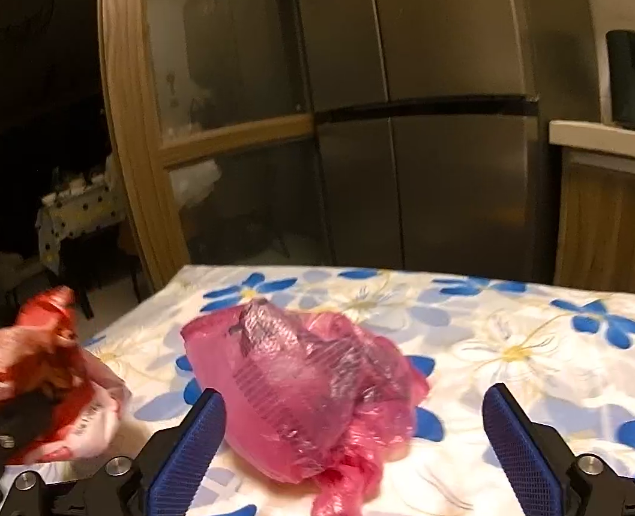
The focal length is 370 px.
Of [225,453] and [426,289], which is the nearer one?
[225,453]

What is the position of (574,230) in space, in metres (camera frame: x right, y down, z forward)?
(0.567, -0.078, 0.669)

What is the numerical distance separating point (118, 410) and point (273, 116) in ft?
3.80

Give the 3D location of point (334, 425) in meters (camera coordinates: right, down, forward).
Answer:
(0.006, 0.071, 0.145)

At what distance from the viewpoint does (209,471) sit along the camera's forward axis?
0.578ft

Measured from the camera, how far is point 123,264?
7.833 feet

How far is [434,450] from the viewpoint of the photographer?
0.548 feet

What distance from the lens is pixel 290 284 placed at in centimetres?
40.0

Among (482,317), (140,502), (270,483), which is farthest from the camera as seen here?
(482,317)

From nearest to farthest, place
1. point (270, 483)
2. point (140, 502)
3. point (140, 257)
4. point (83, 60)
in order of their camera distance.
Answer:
point (140, 502)
point (270, 483)
point (140, 257)
point (83, 60)

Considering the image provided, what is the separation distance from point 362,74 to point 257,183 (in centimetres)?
49.7

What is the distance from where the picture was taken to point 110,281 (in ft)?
7.72

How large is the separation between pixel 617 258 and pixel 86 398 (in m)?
0.88

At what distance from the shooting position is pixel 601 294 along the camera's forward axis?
0.30 metres

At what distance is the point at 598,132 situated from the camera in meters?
0.54

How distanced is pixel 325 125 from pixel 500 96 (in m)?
0.60

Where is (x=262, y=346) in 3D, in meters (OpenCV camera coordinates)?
(-0.024, 0.037, 0.152)

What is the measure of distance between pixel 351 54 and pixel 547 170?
1.911 feet

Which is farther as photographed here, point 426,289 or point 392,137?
point 392,137

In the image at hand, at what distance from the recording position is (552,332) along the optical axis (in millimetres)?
236

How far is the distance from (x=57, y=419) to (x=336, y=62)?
3.431 ft

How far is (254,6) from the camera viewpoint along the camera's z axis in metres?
1.01

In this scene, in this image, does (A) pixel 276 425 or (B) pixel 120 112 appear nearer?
(A) pixel 276 425
